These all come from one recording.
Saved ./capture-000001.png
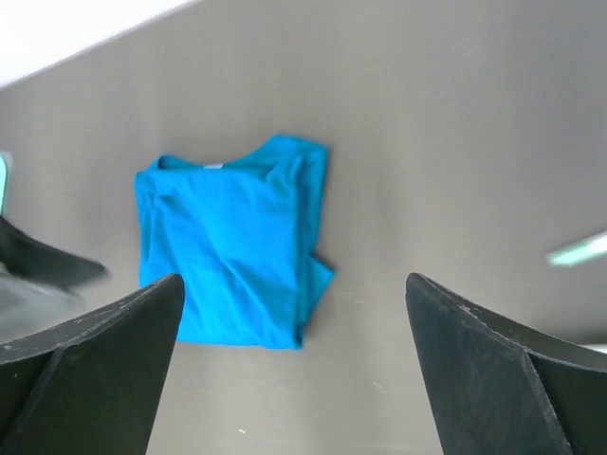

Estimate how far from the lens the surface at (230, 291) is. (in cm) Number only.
38

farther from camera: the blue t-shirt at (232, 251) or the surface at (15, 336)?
blue t-shirt at (232, 251)

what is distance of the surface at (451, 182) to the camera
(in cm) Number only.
35

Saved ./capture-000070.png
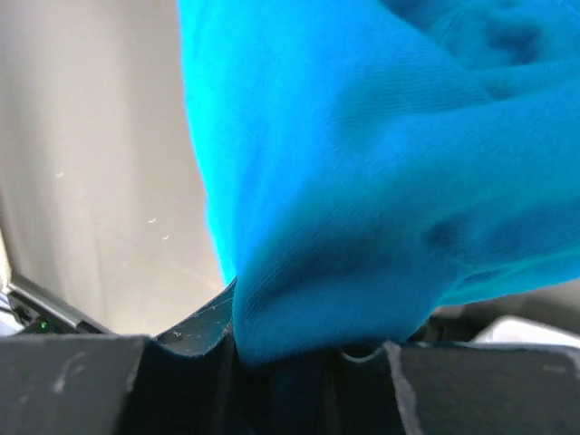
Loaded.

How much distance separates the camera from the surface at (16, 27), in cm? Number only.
32

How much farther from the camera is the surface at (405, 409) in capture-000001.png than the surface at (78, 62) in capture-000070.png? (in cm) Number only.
6

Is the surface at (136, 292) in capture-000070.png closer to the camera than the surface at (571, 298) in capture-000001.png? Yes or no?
No

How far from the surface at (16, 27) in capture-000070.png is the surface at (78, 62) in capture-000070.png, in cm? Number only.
8

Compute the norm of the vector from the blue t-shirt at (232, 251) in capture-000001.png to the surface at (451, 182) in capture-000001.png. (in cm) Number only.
22

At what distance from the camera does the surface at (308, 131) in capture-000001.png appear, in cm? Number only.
40

